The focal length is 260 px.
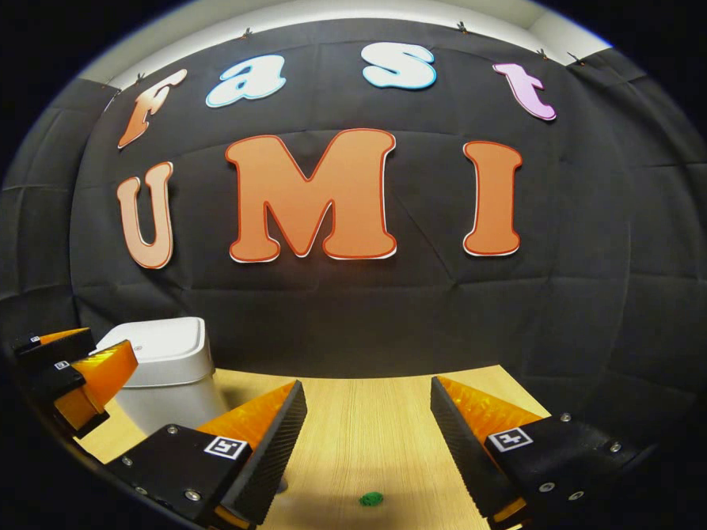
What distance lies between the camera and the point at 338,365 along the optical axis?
591 mm

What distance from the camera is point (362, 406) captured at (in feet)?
1.576

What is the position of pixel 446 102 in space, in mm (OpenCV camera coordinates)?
(228, -461, 477)

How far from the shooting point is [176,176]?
0.510m

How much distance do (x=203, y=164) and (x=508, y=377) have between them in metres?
1.020

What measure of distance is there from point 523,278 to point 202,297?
821mm

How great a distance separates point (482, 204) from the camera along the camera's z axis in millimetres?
521

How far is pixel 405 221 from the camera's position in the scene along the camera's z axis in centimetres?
53.1

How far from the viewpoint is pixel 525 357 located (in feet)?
1.929

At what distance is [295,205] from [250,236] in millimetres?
130

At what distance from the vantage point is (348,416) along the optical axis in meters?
0.442

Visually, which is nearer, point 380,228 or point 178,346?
point 178,346

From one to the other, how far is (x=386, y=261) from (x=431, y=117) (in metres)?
0.408

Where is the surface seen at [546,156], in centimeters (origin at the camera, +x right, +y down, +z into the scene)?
(53.2, -35.0, 49.2)

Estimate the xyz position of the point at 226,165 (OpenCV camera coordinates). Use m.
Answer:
(-0.309, -0.275, 0.518)

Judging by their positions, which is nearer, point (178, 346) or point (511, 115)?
point (178, 346)

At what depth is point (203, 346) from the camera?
1.059 ft

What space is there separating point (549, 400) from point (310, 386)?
0.849 meters

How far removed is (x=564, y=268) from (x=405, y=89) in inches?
27.04

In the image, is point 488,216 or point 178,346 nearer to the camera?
point 178,346

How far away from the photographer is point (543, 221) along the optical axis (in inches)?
20.62
